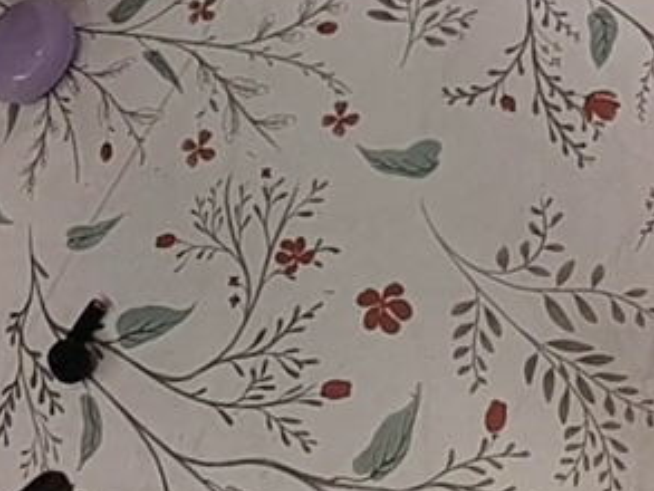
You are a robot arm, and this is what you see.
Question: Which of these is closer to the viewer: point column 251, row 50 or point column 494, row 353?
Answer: Point column 494, row 353

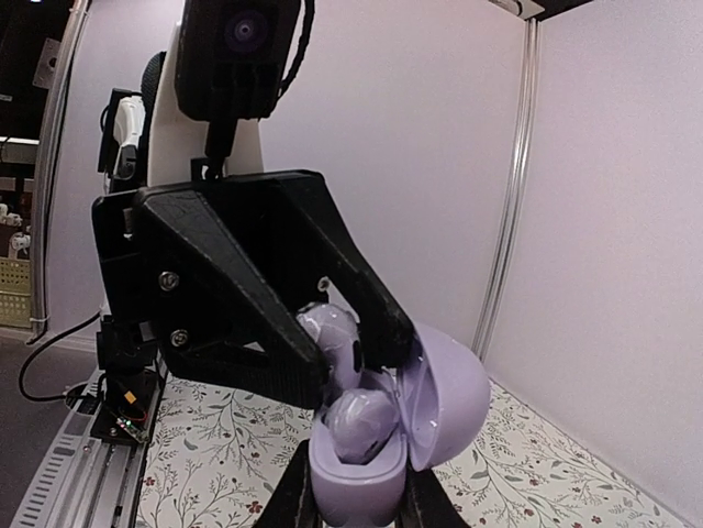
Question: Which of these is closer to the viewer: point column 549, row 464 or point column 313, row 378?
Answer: Point column 313, row 378

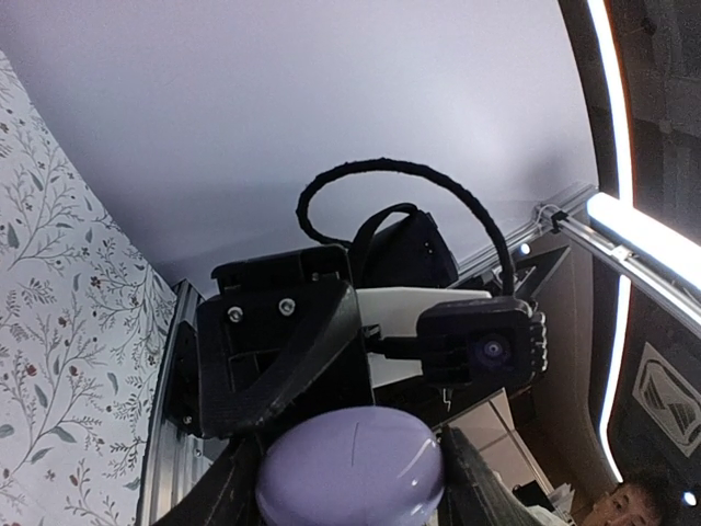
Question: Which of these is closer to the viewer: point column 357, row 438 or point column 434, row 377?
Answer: Point column 357, row 438

